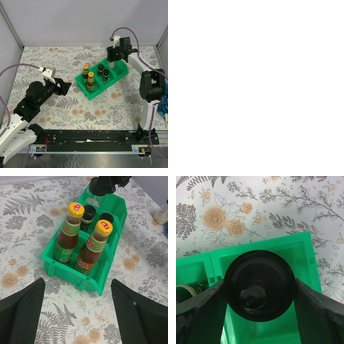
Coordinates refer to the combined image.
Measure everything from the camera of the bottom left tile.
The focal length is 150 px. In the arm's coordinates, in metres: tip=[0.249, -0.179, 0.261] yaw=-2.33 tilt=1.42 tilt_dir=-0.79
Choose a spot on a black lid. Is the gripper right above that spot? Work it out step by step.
Black lid: pixel (93, 185)
Going straight down, the gripper lands at: (55, 322)
Error right in the image: about 0.070 m
Error up in the image: about 0.378 m
Image right, in the arm's axes = (cos(yaw), sin(yaw)) = (cos(-2.33), sin(-2.33)) = (-0.688, -0.725)
Image up, in the arm's axes = (-sin(yaw), cos(yaw)) = (0.725, -0.688)
Move = error right * image right + error up * image up = 0.070 * (-0.688, -0.725) + 0.378 * (0.725, -0.688) = (0.226, -0.311) m
Goal = tip + move = (0.249, -0.179) + (0.226, -0.311) = (0.475, -0.490) m
Distance to move = sqrt(0.226^2 + (-0.311)^2) = 0.384 m
Lined up (within 0.02 m)? 0.384 >= 0.02, so no
